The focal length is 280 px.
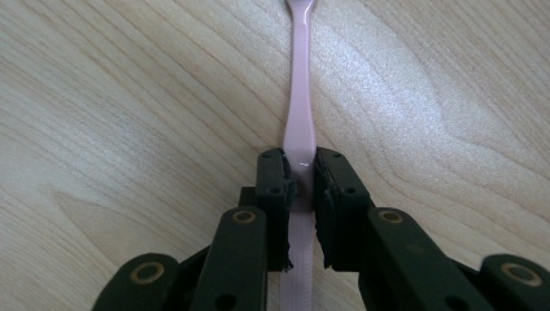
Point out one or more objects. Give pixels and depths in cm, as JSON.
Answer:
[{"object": "pink toothbrush", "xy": [301, 105], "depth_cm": 10.3}]

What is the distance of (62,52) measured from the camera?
10.8 cm

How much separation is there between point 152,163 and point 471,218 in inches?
5.18

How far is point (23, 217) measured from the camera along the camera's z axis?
0.399ft

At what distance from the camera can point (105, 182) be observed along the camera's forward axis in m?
0.117

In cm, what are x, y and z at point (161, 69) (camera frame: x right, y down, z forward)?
(-4.3, -3.3, 10.7)

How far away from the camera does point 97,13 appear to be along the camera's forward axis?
105mm

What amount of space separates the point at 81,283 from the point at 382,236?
134 mm

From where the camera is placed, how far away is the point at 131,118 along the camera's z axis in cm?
11.2

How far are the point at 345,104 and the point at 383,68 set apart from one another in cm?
1.9

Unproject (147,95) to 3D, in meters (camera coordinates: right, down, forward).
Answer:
(-0.049, -0.024, 0.110)

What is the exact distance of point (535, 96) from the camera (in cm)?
10.3

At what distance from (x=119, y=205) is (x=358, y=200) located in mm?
99

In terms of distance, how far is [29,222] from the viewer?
0.122m

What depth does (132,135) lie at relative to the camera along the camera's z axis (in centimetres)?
11.3
